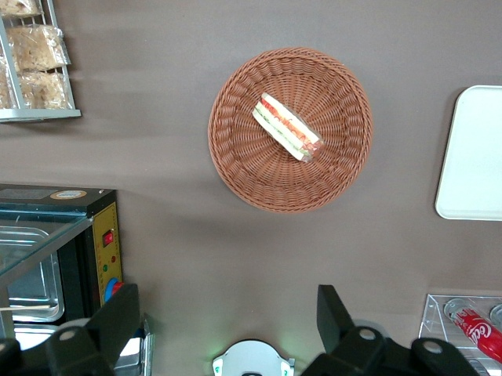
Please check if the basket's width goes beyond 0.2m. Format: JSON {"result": true}
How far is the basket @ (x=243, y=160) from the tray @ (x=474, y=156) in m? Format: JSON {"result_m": 0.462}
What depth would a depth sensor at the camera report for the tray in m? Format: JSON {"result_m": 0.604}
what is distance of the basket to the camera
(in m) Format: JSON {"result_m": 0.601}
